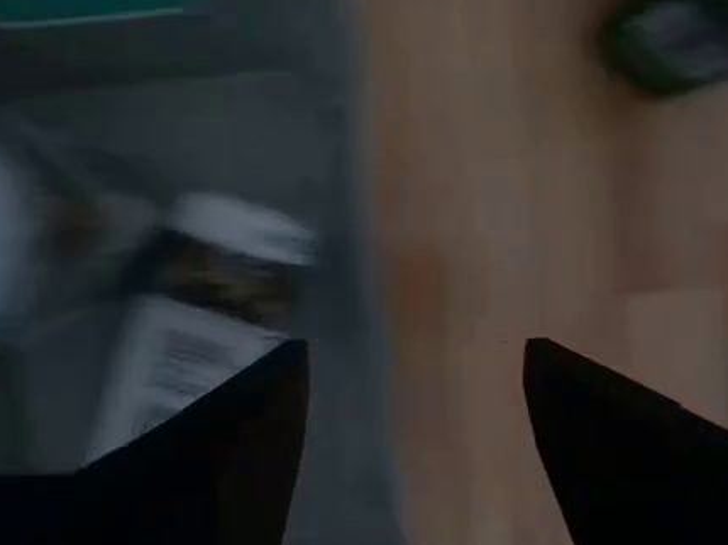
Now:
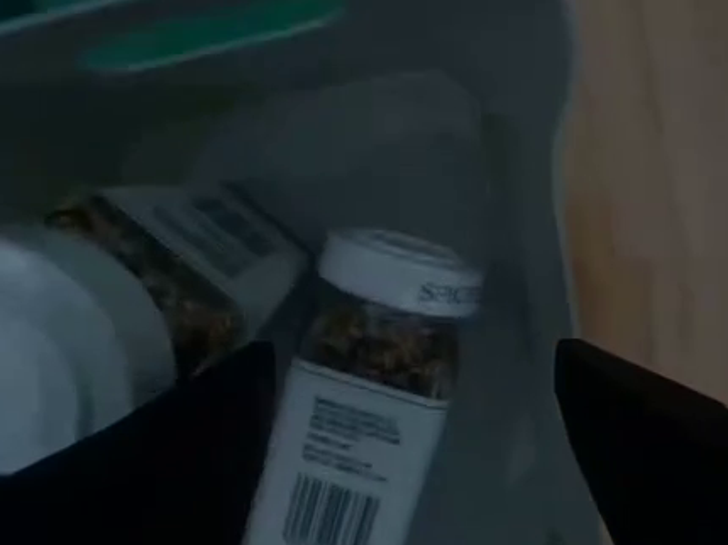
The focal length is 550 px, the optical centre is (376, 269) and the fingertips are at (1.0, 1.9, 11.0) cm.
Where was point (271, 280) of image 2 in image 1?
[130, 214]
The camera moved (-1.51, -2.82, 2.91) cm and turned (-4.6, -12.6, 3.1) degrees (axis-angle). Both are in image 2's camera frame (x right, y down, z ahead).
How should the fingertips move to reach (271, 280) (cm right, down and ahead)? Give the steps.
In image 1: (130, 214)
Lens distortion: small
Without the rotation = (130, 214) rotated by (4.6, 12.6, -3.1) degrees = (259, 184)
Parallax in y = 184 - 280 = -96 px
Pixels from centre = 184 - 269 = -85 px
Depth = (focal length * move down - pixels from centre * move ahead) / parallax = (550 * (-2.82) - (-85) * 2.91) / (-96) = (-1551 - (-247.35)) / (-96) = -1303.65 / (-96) = 13.6 cm
Right of the camera = (x - centre x) * depth / focal length = (271 - 376) * 13.6 / 550 = -2.6 cm
Down from the camera = (y - centre y) * depth / focal length = (280 - 269) * 13.6 / 550 = 0.3 cm
From the fingertips = (right, down, depth) - fingertips = (-2.6, 0.3, 13.6) - (1.0, 1.9, 11.0) = (-3.6, -1.6, 2.6) cm
Between the fingers? no
